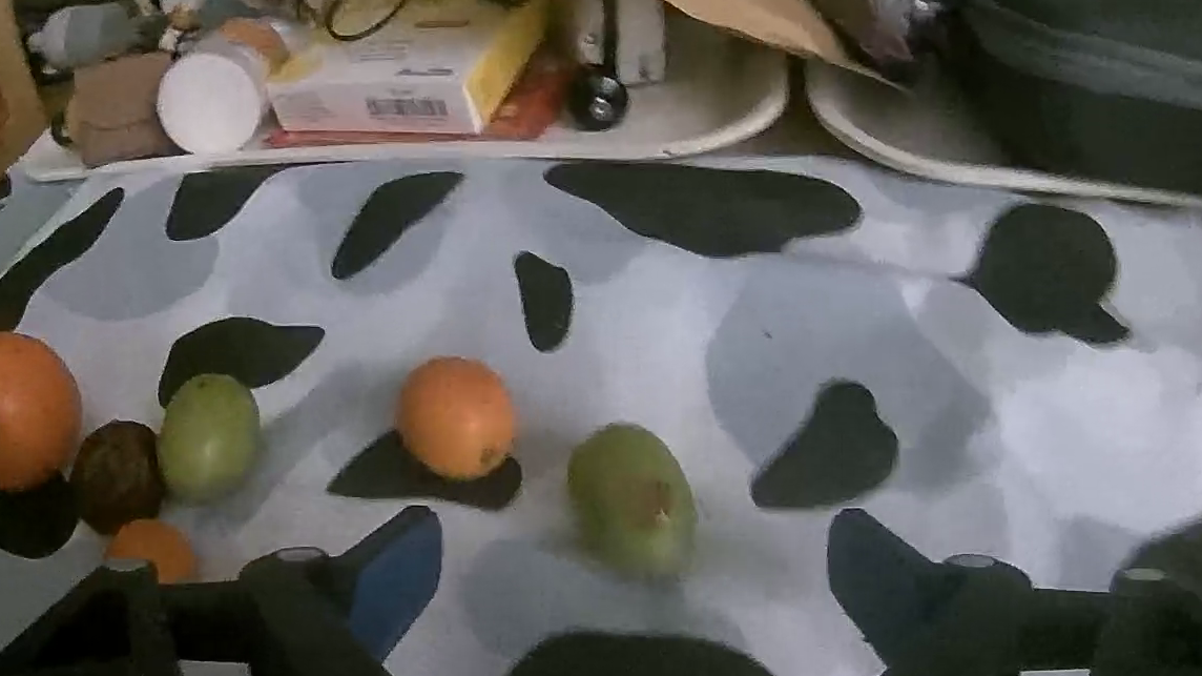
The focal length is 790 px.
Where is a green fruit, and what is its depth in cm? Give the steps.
Pixel: (630, 512)
Edges: (615, 424), (647, 579)
Size in pixels = sqrt((647 - 615)^2 + (579 - 424)^2) = 158 px
Actual size ≈ 3.7 cm
Depth = focal length * actual size / size in pixels = 790 * 3.7 / 158 = 18.5 cm
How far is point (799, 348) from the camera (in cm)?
21.5
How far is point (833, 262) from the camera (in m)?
0.235
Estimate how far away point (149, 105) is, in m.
0.323
